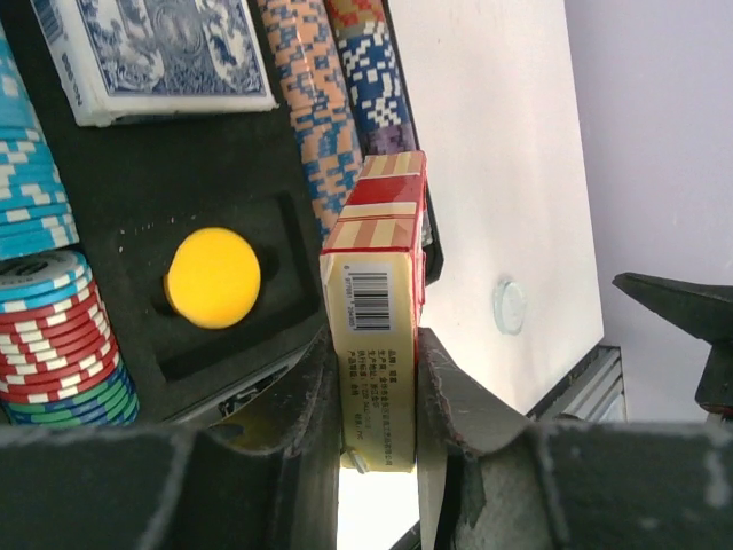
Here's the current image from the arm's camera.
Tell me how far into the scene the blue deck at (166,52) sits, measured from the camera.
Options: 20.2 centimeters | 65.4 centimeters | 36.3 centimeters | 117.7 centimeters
20.2 centimeters
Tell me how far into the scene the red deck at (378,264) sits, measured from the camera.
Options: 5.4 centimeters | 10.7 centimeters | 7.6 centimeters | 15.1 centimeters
10.7 centimeters
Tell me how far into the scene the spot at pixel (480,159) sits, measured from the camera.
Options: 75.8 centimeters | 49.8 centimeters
49.8 centimeters
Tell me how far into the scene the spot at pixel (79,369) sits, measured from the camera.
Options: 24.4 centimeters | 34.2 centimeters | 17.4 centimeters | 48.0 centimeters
17.4 centimeters
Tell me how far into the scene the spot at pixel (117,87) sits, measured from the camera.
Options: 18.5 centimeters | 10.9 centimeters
18.5 centimeters
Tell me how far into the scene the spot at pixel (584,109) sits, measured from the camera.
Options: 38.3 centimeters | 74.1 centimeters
74.1 centimeters
